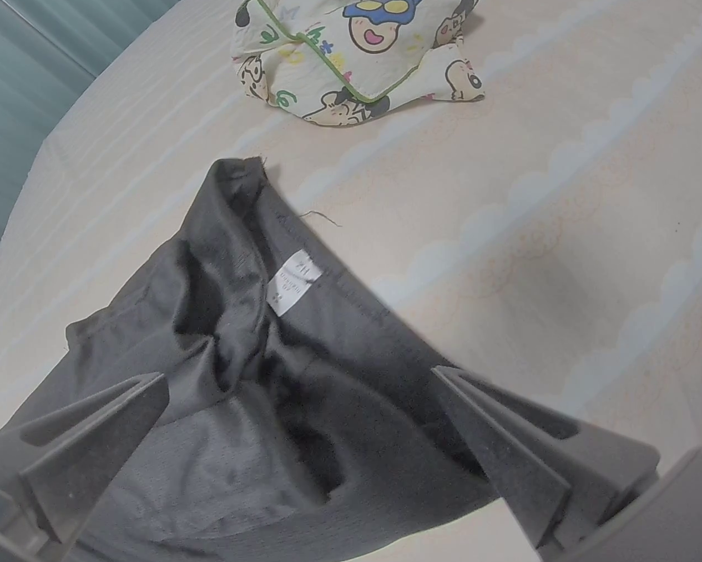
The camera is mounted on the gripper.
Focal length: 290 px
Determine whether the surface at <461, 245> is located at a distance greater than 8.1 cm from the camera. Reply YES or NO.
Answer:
YES
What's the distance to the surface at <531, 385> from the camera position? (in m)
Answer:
Roughly 0.104 m.
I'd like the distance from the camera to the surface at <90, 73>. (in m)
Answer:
I'd say 0.797 m.
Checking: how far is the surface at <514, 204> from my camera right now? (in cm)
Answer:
Close to 12.5 cm.
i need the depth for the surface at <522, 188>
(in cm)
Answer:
12.6 cm from the camera.
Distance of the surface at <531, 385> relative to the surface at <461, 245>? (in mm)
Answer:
About 64 mm, straight-line.
